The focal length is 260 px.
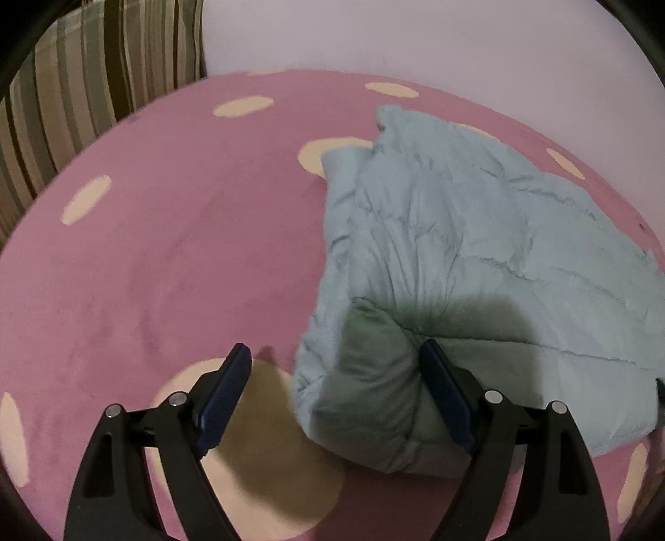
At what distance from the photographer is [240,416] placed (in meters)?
0.10

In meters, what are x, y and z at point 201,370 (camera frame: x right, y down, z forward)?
(-0.066, 0.044, 0.109)

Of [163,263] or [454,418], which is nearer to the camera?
[454,418]

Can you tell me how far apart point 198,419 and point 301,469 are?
0.05m

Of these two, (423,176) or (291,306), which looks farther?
(423,176)

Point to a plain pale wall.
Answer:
(415, 33)

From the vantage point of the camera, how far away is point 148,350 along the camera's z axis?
0.11m

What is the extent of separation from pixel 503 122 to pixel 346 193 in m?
0.51

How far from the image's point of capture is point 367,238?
0.13 metres

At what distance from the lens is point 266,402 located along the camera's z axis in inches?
4.06

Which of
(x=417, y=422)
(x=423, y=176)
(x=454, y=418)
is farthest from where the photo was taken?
(x=423, y=176)

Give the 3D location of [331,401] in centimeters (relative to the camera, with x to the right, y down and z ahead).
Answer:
(-0.1, 4.5, 8.8)

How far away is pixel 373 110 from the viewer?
308 millimetres

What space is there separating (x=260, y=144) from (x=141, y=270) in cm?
17.4

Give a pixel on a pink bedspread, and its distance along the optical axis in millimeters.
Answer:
[166,258], 146 millimeters

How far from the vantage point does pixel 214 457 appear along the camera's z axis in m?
0.08

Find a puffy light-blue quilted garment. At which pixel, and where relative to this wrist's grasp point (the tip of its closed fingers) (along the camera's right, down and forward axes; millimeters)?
(457,249), offset (69, -53, 0)

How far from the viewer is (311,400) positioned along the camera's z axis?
89 millimetres

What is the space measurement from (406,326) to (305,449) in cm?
7.2

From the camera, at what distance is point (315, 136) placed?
24.5cm
